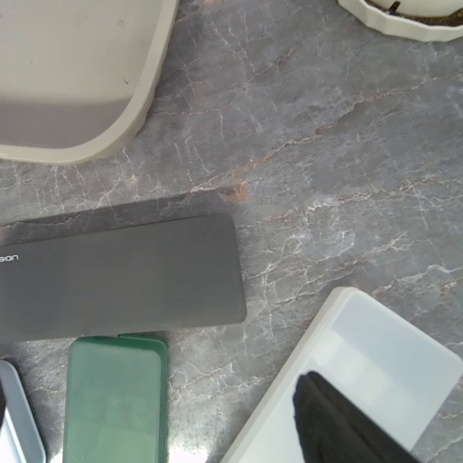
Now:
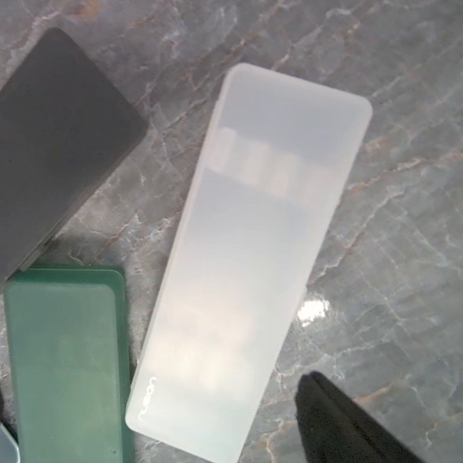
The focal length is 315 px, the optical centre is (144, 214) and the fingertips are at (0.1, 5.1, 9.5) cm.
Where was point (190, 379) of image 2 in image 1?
out of view
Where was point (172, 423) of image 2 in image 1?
out of view
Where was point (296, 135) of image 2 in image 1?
[394, 362]
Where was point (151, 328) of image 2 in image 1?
out of view
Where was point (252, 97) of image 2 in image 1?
[363, 320]
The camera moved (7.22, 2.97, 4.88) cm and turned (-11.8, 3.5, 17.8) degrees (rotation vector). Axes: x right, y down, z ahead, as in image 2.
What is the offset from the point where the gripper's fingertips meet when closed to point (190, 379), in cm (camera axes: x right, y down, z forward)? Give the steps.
Same point in image 1: out of view, so can't triangulate
Estimated depth ≈ 18.1 cm
Right of the camera ≈ 2.6 cm
Down from the camera ≈ 8.9 cm
Offset = (right, down, depth) - fingertips = (2.6, 8.9, 18.1) - (0.1, 5.1, 9.5) = (2.5, 3.8, 8.6) cm
Between the fingers? no
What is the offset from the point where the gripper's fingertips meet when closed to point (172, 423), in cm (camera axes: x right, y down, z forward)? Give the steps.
Same point in image 1: out of view, so can't triangulate
Estimated depth ≈ 18.4 cm
Right of the camera ≈ 1.7 cm
Down from the camera ≈ 11.4 cm
Offset = (right, down, depth) - fingertips = (1.7, 11.4, 18.4) - (0.1, 5.1, 9.5) = (1.6, 6.3, 8.9) cm
Between the fingers? no
